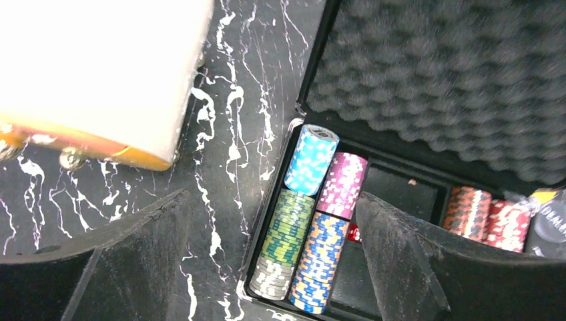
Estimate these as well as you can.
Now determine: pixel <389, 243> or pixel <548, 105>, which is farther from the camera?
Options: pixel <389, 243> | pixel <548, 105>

pixel <548, 105>

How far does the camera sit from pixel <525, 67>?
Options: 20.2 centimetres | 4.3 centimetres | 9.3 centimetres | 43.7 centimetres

20.2 centimetres

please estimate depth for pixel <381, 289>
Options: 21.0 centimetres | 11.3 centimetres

11.3 centimetres

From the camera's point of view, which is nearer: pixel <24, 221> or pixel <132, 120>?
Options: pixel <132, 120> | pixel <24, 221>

pixel <132, 120>

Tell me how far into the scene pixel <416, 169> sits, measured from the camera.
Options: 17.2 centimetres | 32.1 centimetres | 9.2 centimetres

32.1 centimetres

